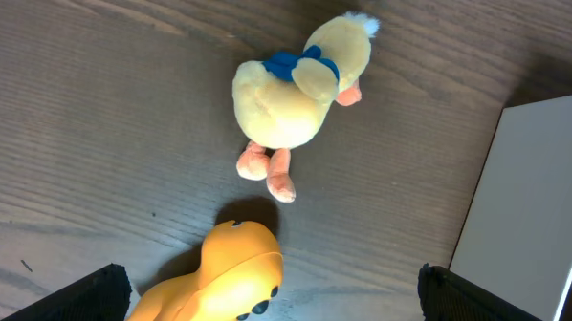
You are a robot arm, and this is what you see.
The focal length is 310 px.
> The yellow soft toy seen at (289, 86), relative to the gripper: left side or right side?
I'd say right.
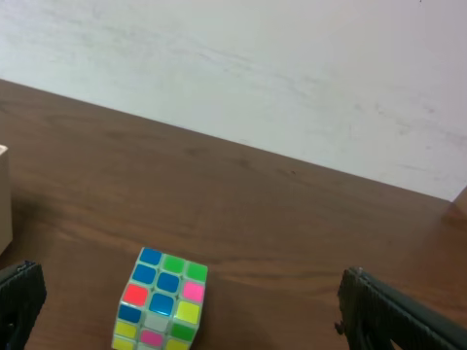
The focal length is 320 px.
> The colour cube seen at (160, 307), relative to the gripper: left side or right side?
I'd say left.
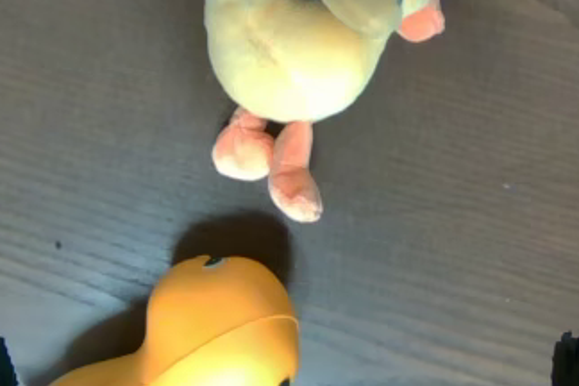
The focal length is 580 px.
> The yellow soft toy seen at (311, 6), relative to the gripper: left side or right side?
I'd say right.
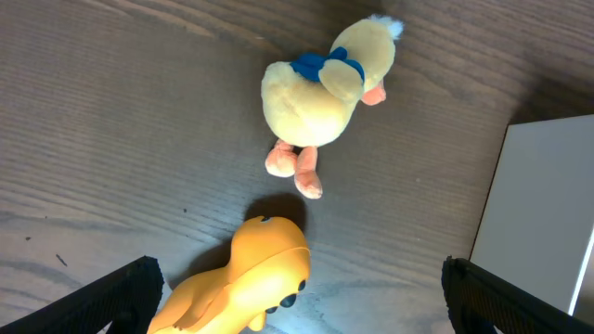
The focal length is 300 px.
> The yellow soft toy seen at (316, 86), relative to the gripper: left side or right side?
I'd say right.
